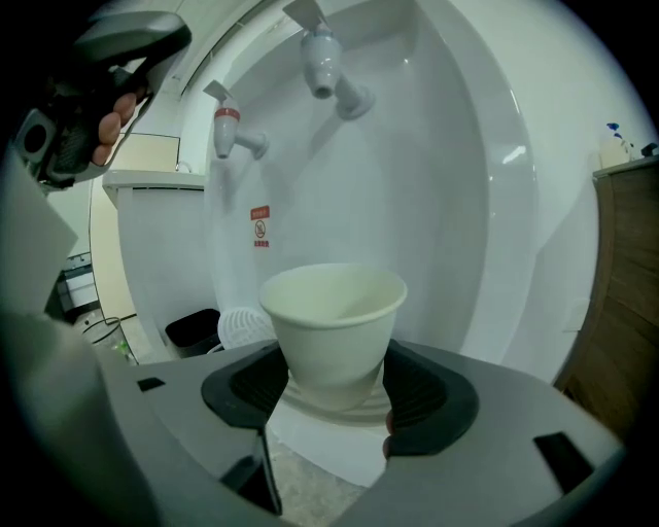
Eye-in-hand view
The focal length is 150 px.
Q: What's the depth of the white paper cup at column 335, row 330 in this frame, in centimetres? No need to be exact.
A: 5
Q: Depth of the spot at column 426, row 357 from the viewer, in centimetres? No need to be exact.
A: 6
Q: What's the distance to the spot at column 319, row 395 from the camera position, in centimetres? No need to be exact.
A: 7
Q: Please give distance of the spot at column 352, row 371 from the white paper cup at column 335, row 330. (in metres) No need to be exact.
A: 0.03
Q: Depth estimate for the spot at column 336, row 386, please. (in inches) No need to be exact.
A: 3
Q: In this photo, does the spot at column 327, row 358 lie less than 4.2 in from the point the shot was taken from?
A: yes
